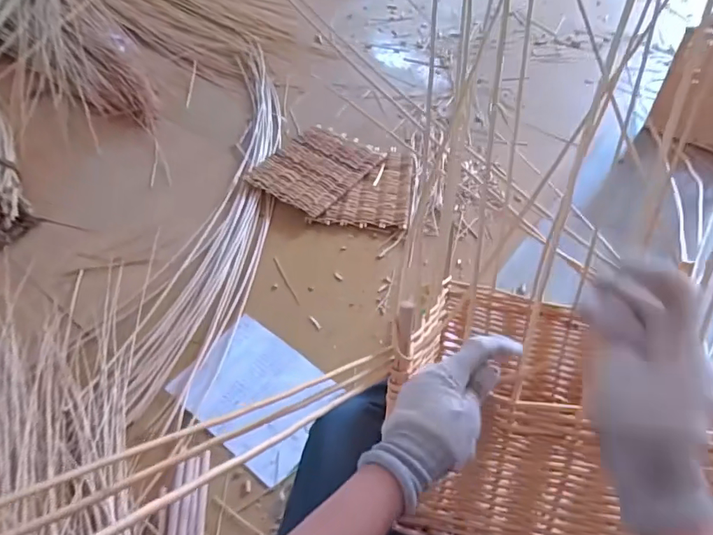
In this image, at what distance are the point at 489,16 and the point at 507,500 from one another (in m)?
1.689

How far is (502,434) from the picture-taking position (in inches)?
18.43

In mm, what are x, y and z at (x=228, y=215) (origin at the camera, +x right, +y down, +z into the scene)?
(-321, -131, 1267)

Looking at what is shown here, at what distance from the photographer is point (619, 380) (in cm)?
31.5

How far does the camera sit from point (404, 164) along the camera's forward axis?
4.324 ft

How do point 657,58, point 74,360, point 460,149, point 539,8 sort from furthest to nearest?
point 539,8
point 657,58
point 460,149
point 74,360

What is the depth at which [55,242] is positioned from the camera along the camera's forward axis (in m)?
1.172

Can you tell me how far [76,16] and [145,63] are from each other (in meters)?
0.390

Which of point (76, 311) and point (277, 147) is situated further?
point (277, 147)

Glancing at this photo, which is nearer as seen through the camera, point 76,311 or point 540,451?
point 540,451

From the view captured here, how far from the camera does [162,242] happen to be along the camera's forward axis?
122.1 centimetres

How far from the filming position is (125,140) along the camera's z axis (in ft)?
4.749

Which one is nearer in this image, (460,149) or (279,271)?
(279,271)

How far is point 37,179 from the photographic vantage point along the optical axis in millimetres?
1330

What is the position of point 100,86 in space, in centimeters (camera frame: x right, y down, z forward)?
(-79.4, -56.0, 156.4)

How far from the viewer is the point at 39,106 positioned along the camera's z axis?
149.7 centimetres

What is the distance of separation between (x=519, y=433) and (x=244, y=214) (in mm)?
955

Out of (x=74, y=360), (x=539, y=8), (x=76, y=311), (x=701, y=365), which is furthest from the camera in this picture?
(x=539, y=8)

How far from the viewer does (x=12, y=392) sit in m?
0.918

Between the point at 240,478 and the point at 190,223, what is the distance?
25.19 inches

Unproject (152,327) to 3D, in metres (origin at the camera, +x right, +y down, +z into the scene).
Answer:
(-0.436, 0.128, 1.078)

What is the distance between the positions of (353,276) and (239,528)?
546 millimetres

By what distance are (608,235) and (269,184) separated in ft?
2.695
